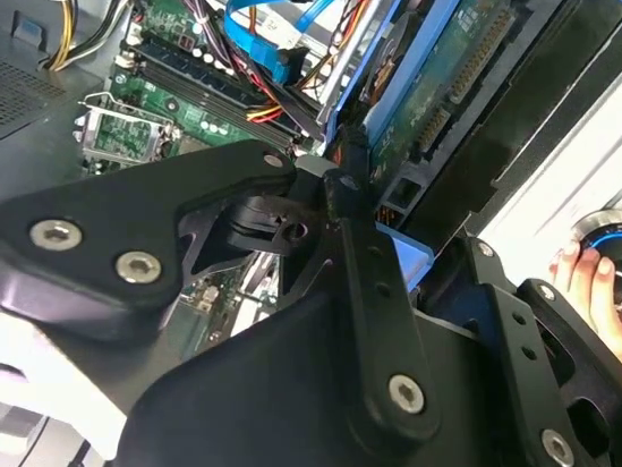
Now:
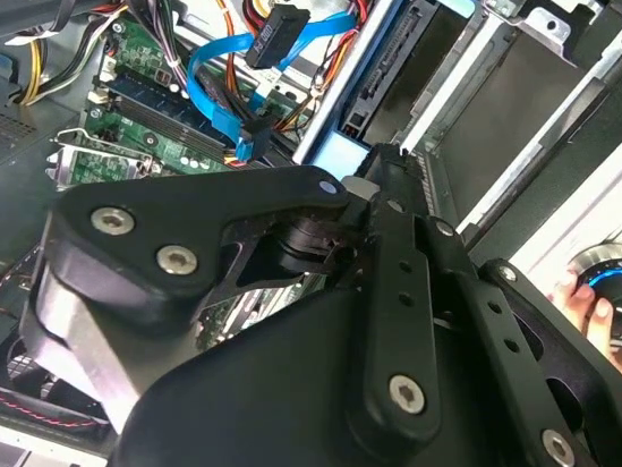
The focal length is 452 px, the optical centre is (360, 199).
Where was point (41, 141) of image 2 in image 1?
[70, 103]
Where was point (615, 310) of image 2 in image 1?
[616, 272]
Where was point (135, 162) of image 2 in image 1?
[157, 127]
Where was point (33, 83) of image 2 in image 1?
[63, 47]
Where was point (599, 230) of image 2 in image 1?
[599, 197]
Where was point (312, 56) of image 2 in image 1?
[326, 22]
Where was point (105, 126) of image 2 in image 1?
[130, 91]
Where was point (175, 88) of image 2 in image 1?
[197, 53]
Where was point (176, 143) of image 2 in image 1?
[196, 108]
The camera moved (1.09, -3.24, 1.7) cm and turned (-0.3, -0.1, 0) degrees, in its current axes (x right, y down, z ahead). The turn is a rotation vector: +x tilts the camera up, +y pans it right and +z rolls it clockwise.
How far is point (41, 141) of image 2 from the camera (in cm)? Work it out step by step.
Same point in image 1: (70, 103)
Lens distortion: small
Without the rotation = (70, 103) rotated by (0.3, 0.1, 0) degrees = (71, 101)
Disparity in y = 101 - 141 = -40 px
Pixels from centre = 101 - 199 = -98 px
Depth = (focal length * move down - pixels from centre * move ahead) / disparity = (452 * (-3.24) - (-98) * 1.7) / (-40) = (-1464.48 - (-166.6)) / (-40) = -1297.88 / (-40) = 32.4 cm
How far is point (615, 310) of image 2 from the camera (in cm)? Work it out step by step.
Same point in image 1: (616, 272)
Lens distortion: small
Without the rotation = (616, 272) rotated by (0.3, 0.1, 0) degrees = (617, 270)
Disparity in y = 270 - 310 = -40 px
Pixels from centre = 270 - 199 = 71 px
Depth = (focal length * move down - pixels from centre * move ahead) / disparity = (452 * (-3.24) - 71 * 1.7) / (-40) = (-1464.48 - 120.7) / (-40) = -1585.18 / (-40) = 39.6 cm
